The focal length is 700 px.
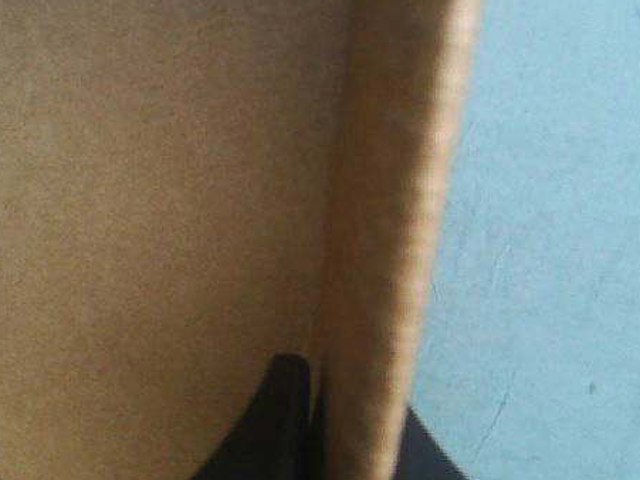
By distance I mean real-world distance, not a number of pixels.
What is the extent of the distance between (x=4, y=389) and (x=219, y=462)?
120 mm

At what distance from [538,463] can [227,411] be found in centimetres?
16.3

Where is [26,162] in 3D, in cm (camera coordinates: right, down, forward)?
(-7.0, -1.9, 16.8)

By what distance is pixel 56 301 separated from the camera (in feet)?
0.574

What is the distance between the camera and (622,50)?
30.8 cm

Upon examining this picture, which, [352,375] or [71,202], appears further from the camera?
[71,202]

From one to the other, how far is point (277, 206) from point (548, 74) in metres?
0.191

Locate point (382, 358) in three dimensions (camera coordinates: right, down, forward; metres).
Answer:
(0.007, 0.013, 0.078)

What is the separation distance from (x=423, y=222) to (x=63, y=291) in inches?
4.85

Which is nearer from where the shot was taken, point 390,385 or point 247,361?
point 390,385

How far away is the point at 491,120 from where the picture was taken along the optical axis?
303 mm

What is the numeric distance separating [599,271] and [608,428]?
63 mm

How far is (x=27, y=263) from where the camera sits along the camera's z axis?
0.174 meters

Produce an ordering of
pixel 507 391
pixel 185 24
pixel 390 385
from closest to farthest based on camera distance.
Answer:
pixel 390 385 < pixel 185 24 < pixel 507 391

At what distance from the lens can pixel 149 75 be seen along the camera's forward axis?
15.9cm

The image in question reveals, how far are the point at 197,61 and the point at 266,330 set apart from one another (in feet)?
0.213

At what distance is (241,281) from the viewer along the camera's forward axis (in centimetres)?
16.8

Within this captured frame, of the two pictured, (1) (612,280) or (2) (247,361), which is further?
(1) (612,280)

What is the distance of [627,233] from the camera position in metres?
0.299

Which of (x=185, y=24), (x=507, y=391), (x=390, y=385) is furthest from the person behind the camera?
(x=507, y=391)

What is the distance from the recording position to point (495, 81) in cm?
30.5

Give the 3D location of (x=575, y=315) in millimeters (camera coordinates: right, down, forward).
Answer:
(106, 32, 294)

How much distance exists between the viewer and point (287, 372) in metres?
0.111
